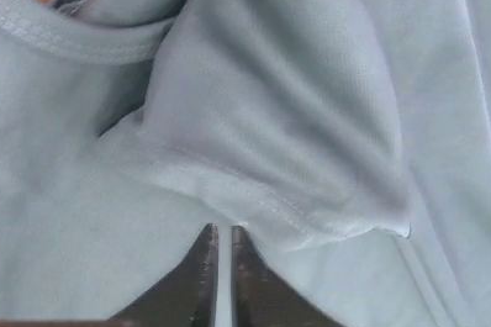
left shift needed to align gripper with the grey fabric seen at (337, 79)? no
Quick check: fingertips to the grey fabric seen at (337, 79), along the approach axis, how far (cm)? 8.1 cm
